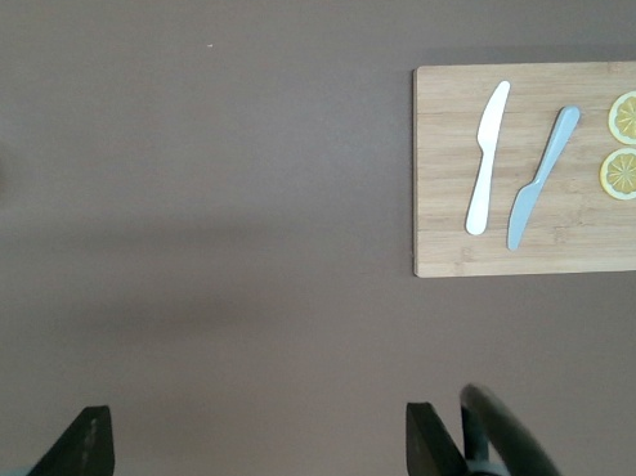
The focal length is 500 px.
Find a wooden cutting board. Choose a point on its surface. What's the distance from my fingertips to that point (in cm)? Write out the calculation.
Where the fingertips would meet: pixel (258, 411), depth ≈ 16.4 cm
Wooden cutting board: pixel (581, 230), depth ≈ 57.3 cm
Ahead = object depth − fingertip depth = 57.3 − 16.4 = 40.9 cm
Right of the fingertips ≈ 34.6 cm
Down from the fingertips ≈ -5.8 cm
Distance = √(ahead² + right² + down²) = √(40.9² + 34.6² + (-5.8)²) = 53.9 cm
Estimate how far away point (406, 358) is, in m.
0.598
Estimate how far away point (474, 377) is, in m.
0.601
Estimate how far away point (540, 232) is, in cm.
57.2
